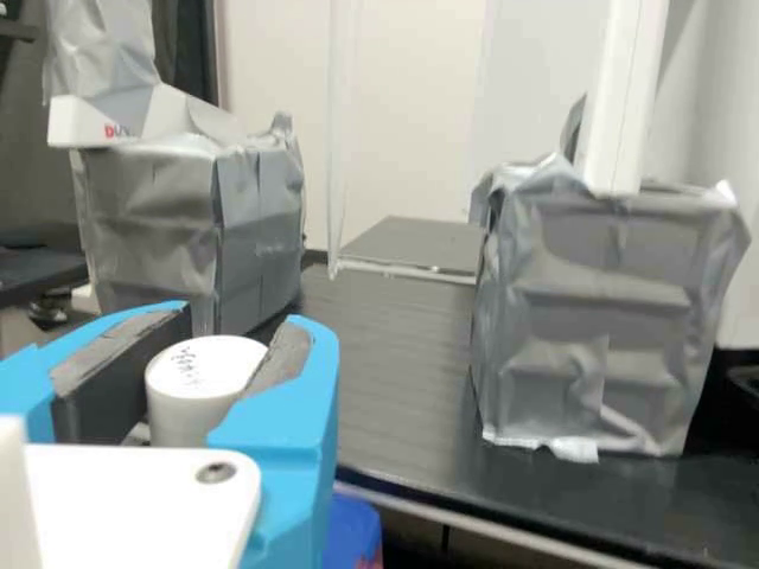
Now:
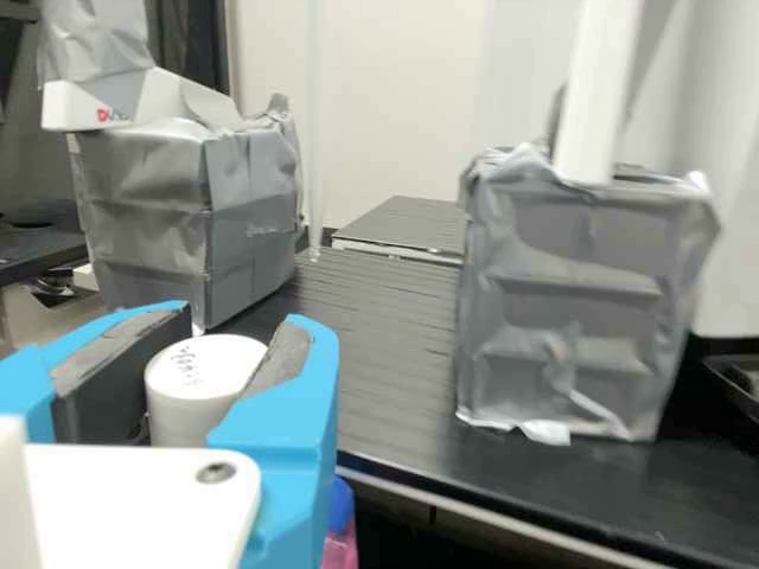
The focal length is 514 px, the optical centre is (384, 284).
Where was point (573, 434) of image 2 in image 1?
[601, 451]
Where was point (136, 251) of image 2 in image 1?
[142, 271]
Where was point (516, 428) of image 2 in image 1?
[543, 446]
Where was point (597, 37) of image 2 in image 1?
[622, 50]
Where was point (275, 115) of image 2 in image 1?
[279, 133]
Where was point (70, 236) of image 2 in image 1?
[68, 257]
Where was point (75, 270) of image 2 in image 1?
[74, 292]
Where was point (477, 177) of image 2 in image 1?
[499, 189]
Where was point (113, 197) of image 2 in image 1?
[119, 215]
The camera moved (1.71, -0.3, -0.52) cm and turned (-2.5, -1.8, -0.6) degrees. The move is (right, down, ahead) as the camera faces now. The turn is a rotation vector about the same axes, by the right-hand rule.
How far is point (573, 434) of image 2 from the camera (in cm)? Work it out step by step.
Match in image 1: (601, 451)
Lens distortion: small
With the camera's turn undone = (601, 451) rotated by (2.5, 1.8, 0.6) degrees = (616, 431)
Parallax in x = 616 − 573 = 43 px
Pixels from centre = 616 − 384 = 232 px
Depth = (focal length × move right − pixels from centre × move ahead) ÷ parallax = (514 × 1.71 − 232 × (-0.52)) ÷ 43 = (878.94 − (-120.64)) ÷ 43 = 999.58 ÷ 43 = 23.2 cm
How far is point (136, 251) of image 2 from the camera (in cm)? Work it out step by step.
Match in image 1: (142, 271)
Lens distortion: small
With the camera's turn undone = (142, 271) rotated by (2.5, 1.8, 0.6) degrees = (161, 246)
Parallax in x = 161 − 136 = 25 px
Pixels from centre = 161 − 384 = -223 px
Depth = (focal length × move right − pixels from centre × move ahead) ÷ parallax = (514 × 1.71 − (-223) × (-0.52)) ÷ 25 = (878.94 − 115.96) ÷ 25 = 762.98 ÷ 25 = 30.5 cm
